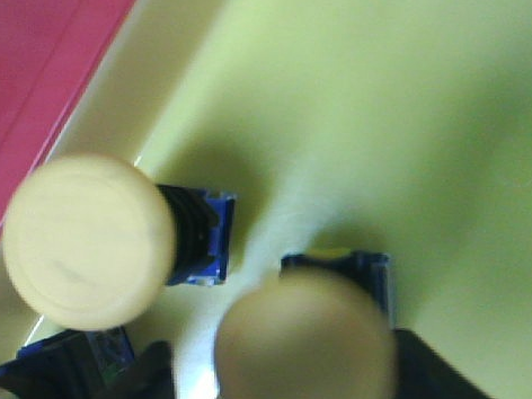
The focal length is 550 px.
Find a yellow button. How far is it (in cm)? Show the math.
Position in the image: (303, 362)
Edges: (215, 363), (393, 363)
Apparent span = 393 - 215 = 178 px
Real span ~ 3.5 cm
Distance from the camera = focal length * real span / apparent span = 550 * 3.5 / 178 = 10.8 cm
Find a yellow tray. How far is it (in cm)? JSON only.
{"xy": [482, 117], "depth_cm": 17.8}
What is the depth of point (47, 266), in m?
0.123
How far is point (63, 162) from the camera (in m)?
0.122
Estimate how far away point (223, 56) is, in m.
0.192
